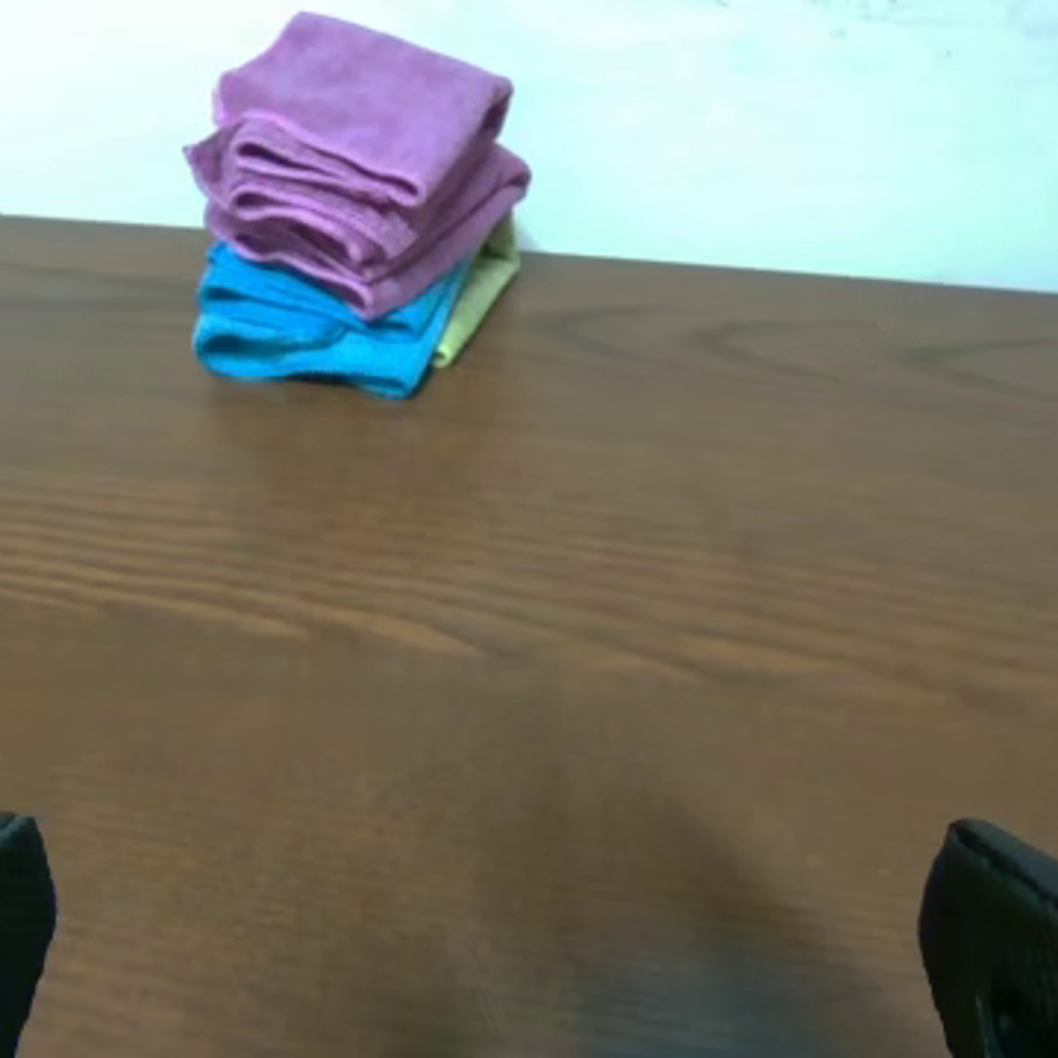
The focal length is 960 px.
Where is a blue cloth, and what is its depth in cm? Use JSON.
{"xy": [280, 333], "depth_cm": 45.2}
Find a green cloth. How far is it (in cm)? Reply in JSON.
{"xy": [483, 295], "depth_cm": 52.7}
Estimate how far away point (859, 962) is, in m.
0.25
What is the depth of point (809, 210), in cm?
59.3
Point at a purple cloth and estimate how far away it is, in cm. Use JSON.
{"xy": [360, 174], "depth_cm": 40.4}
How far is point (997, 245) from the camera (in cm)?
58.8
